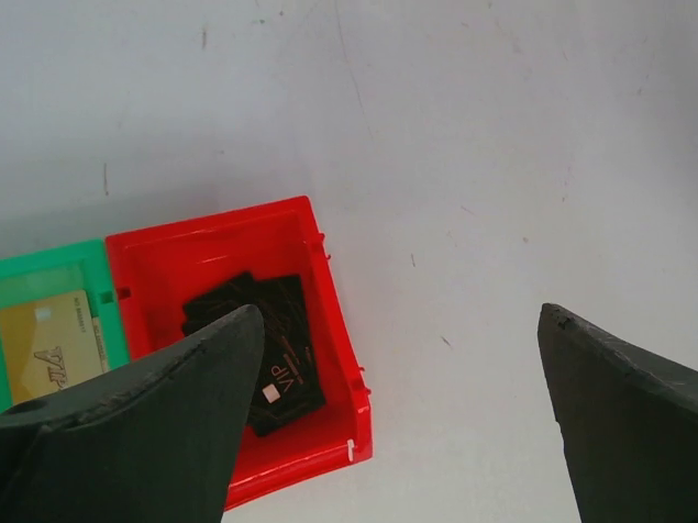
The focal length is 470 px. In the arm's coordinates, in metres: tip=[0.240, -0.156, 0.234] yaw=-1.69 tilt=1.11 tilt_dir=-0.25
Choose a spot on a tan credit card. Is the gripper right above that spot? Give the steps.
Tan credit card: at (51, 344)
Going straight down, the gripper lands at: (344, 341)
Error right in the image ≈ -0.189 m
Error up in the image ≈ 0.000 m
Image right, in the arm's axes = (cos(yaw), sin(yaw)) = (cos(-1.69), sin(-1.69)) = (-0.119, -0.993)
Image up, in the arm's axes = (-sin(yaw), cos(yaw)) = (0.993, -0.119)
Move = error right × image right + error up × image up = -0.189 × (-0.119, -0.993) + 0.000 × (0.993, -0.119) = (0.022, 0.188) m
Goal = tip + move = (0.240, -0.156) + (0.022, 0.188) = (0.262, 0.032) m
Length of the move = √(0.022² + 0.188²) = 0.189 m
Lined up (within 0.02 m)? 0.189 ≥ 0.02, so no
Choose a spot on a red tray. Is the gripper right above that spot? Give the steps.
Red tray: at (174, 259)
Going straight down, the gripper lands at: (344, 341)
Error right in the image ≈ -0.110 m
Error up in the image ≈ 0.055 m
Image right, in the arm's axes = (cos(yaw), sin(yaw)) = (cos(-1.69), sin(-1.69)) = (-0.119, -0.993)
Image up, in the arm's axes = (-sin(yaw), cos(yaw)) = (0.993, -0.119)
Move = error right × image right + error up × image up = -0.110 × (-0.119, -0.993) + 0.055 × (0.993, -0.119) = (0.068, 0.103) m
Goal = tip + move = (0.240, -0.156) + (0.068, 0.103) = (0.308, -0.053) m
Length of the move = √(0.068² + 0.103²) = 0.123 m
Lined up (within 0.02 m)? 0.123 ≥ 0.02, so no
